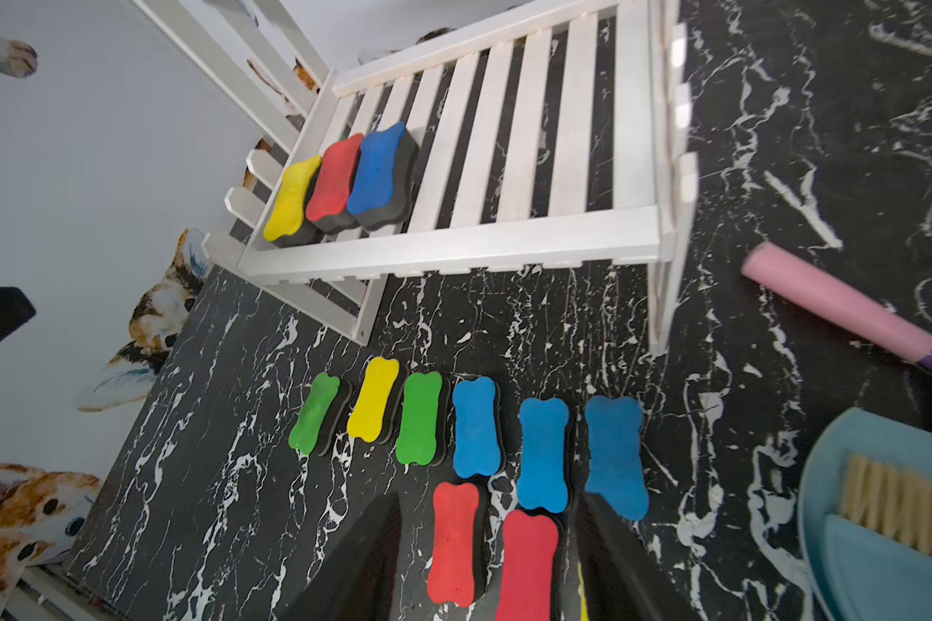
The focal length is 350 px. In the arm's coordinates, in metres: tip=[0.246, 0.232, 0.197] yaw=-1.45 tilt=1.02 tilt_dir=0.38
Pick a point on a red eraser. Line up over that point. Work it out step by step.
Red eraser: pixel (530, 532)
Where the gripper would land: (597, 519)
Gap right in the image ~ -0.042 m
Gap up in the image ~ -0.007 m
Image right, in the arm's axes = (cos(yaw), sin(yaw)) = (cos(-1.45), sin(-1.45)) = (0.121, -0.993)
Image up, in the arm's axes = (-sin(yaw), cos(yaw)) = (0.993, 0.121)
Move = gap right * image right + gap up * image up = -0.042 * (0.121, -0.993) + (-0.007) * (0.993, 0.121) = (-0.012, 0.041) m
New position = tip + move = (0.246, 0.232) + (-0.012, 0.041) = (0.234, 0.273) m
Distance to move = sqrt((-0.012)**2 + 0.041**2) = 0.043 m
Lined up already (within 0.02 m)? 0.043 >= 0.02, so no
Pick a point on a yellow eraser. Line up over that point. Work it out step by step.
Yellow eraser: pixel (365, 422)
Where the gripper would land: (597, 519)
Gap right in the image ~ -0.193 m
Gap up in the image ~ 0.070 m
Image right, in the arm's axes = (cos(yaw), sin(yaw)) = (cos(-1.45), sin(-1.45)) = (0.121, -0.993)
Image up, in the arm's axes = (-sin(yaw), cos(yaw)) = (0.993, 0.121)
Move = gap right * image right + gap up * image up = -0.193 * (0.121, -0.993) + 0.070 * (0.993, 0.121) = (0.046, 0.200) m
New position = tip + move = (0.246, 0.232) + (0.046, 0.200) = (0.292, 0.432) m
Distance to move = sqrt(0.046**2 + 0.200**2) = 0.205 m
Lined up already (within 0.02 m)? 0.205 >= 0.02, so no
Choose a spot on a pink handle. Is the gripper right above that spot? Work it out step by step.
Pink handle: pixel (778, 270)
Where the gripper would land: (597, 519)
Gap right in the image ~ 0.143 m
Gap up in the image ~ 0.141 m
Image right, in the arm's axes = (cos(yaw), sin(yaw)) = (cos(-1.45), sin(-1.45)) = (0.121, -0.993)
Image up, in the arm's axes = (-sin(yaw), cos(yaw)) = (0.993, 0.121)
Move = gap right * image right + gap up * image up = 0.143 * (0.121, -0.993) + 0.141 * (0.993, 0.121) = (0.157, -0.125) m
New position = tip + move = (0.246, 0.232) + (0.157, -0.125) = (0.403, 0.107) m
Distance to move = sqrt(0.157**2 + (-0.125)**2) = 0.201 m
Lined up (within 0.02 m)? 0.201 >= 0.02, so no
